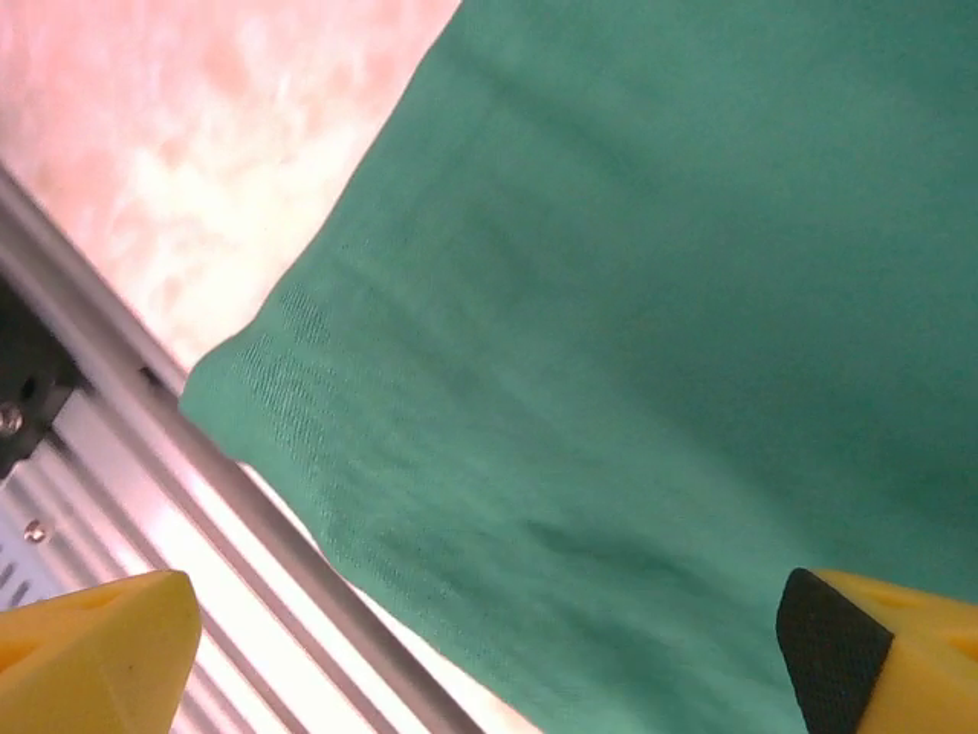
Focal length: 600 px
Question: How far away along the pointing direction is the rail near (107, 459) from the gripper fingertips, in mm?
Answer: 142mm along the approach axis.

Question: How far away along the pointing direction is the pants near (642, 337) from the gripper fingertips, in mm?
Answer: 97mm along the approach axis.

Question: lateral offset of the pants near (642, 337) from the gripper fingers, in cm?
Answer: Around 5cm right.

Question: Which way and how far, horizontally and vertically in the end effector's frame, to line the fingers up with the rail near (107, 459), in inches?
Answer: Go 6in left and 3in down.

